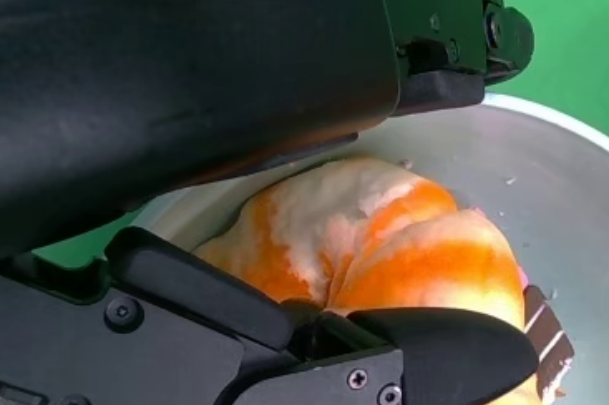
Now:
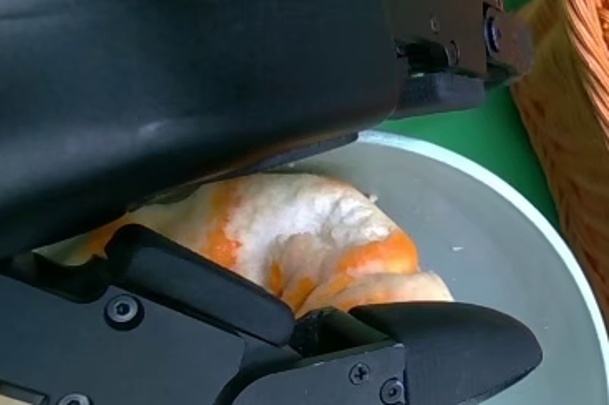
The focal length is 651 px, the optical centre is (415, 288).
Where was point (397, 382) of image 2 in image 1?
moved
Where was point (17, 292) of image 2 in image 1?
on the gripper
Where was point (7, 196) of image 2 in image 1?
on the gripper
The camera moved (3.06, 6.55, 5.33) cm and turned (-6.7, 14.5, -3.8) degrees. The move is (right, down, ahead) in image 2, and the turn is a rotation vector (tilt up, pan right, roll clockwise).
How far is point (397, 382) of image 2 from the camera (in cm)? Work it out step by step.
Match in image 1: it moved, so can't triangulate
Depth ~ 12.1 cm
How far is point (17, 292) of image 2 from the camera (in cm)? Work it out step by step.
Match in image 1: it moves with the camera, so can't triangulate
Depth ~ 8.5 cm
